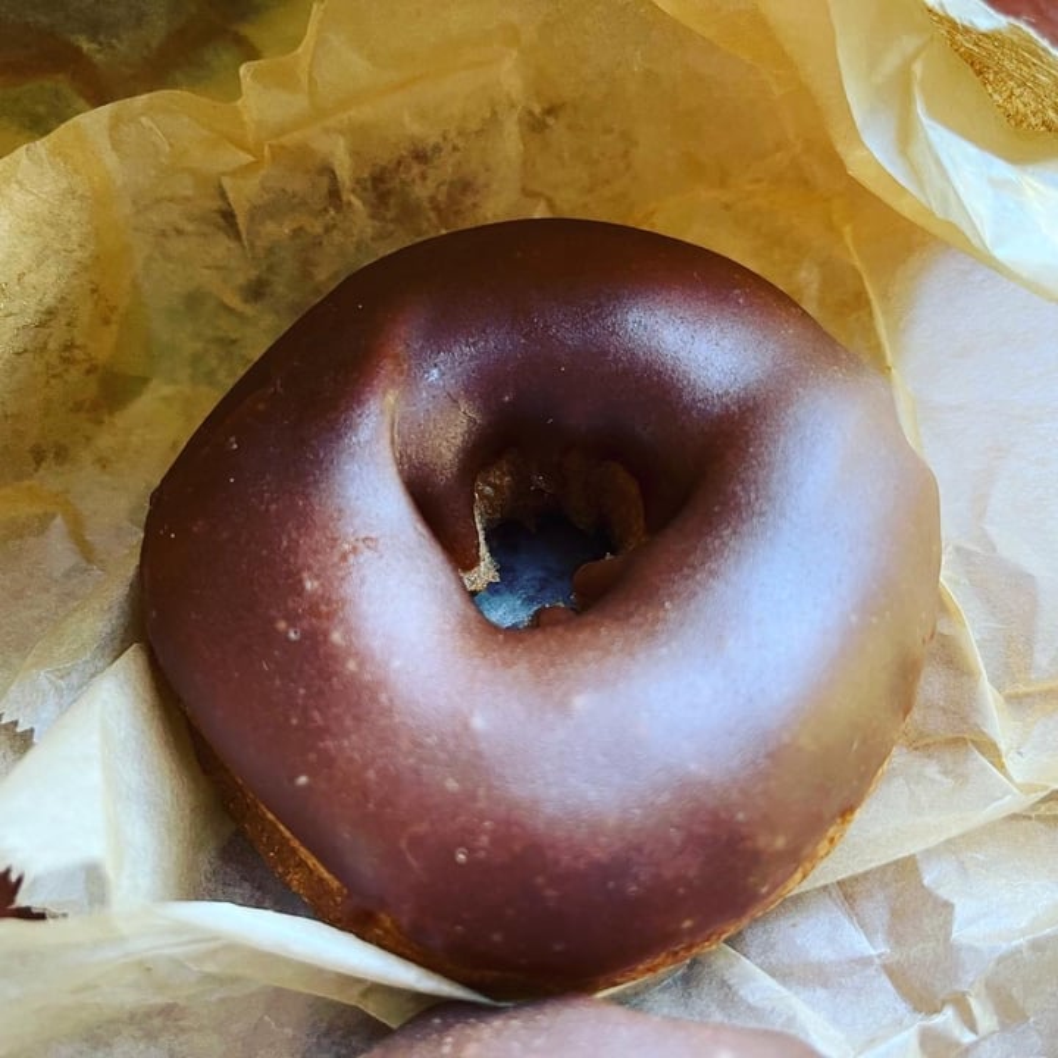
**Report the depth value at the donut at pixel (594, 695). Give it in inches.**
10.5 inches

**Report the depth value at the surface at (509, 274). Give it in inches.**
11.4 inches

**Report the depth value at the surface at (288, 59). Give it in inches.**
11.9 inches

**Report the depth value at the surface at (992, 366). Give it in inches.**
12.1 inches

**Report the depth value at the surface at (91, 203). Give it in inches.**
12.1 inches

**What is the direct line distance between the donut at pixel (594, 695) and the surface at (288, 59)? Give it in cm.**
9.4 centimetres

